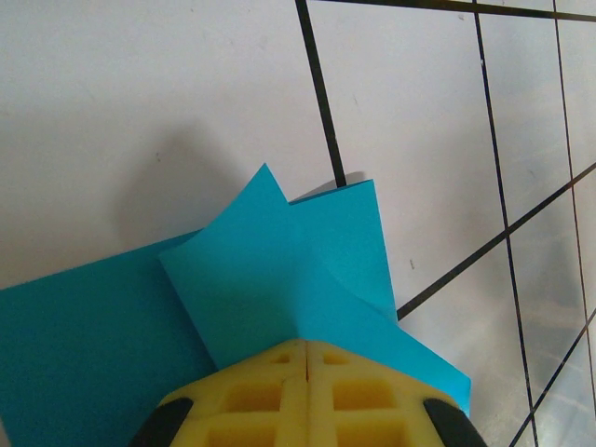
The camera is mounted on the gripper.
**The gripper needs to line up with the thin cyan-blue paper sheet at pixel (255, 288); what side-to-side move does that take? Tell me briefly.**
Roughly 1.1 centimetres left.

**Compute the depth of the thin cyan-blue paper sheet at pixel (255, 288) in camera coordinates. Tell me briefly.**
I'd estimate 8.4 centimetres.

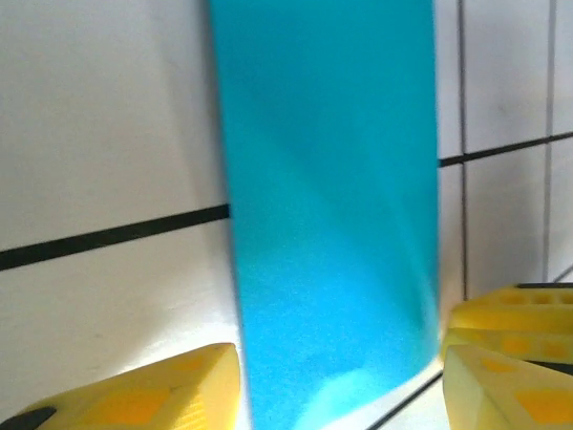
**The gripper needs to line up with the paper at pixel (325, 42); what side-to-side move does that take? Tell me briefly.**
Roughly 0.4 centimetres left.

**Compute the depth of the paper in camera coordinates. Tell me briefly.**
I'd estimate 12.9 centimetres.

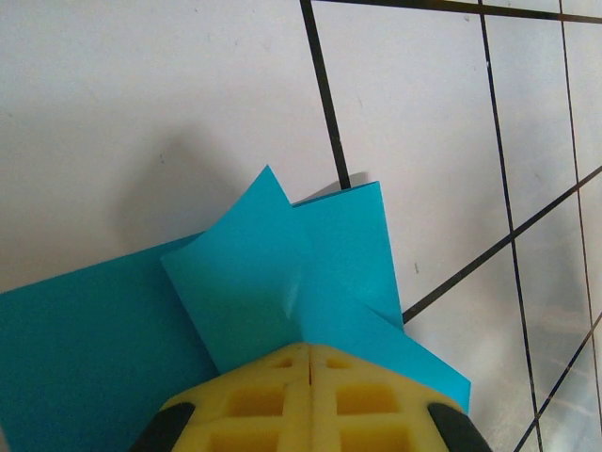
**The gripper needs to line up with the thin cyan-blue paper sheet at pixel (101, 343); what side-to-side move does that take? Tell me briefly.**
Roughly 3.8 centimetres left.

**Compute the depth of the thin cyan-blue paper sheet at pixel (101, 343) in camera coordinates. Tell me briefly.**
I'd estimate 6.8 centimetres.

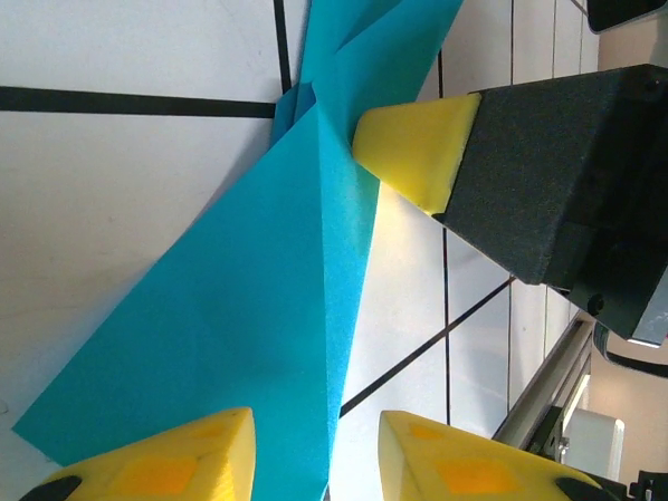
**The gripper needs to line up with the paper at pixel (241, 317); what side-to-side move does that take? Tell me briefly.**
Roughly 1.9 centimetres left.

**Compute the depth of the paper in camera coordinates. Tell me briefly.**
I'd estimate 11.4 centimetres.

